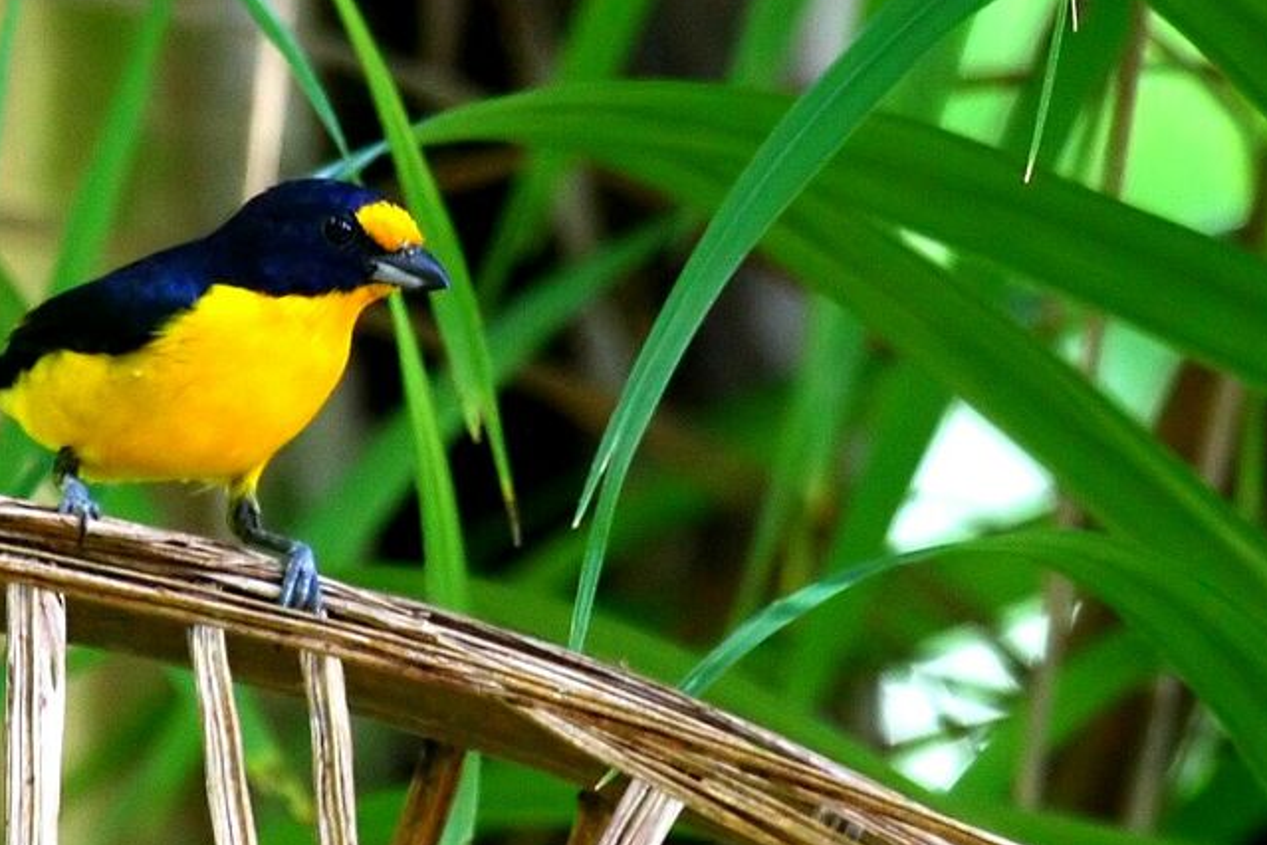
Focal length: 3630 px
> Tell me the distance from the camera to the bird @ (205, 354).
82.6 cm
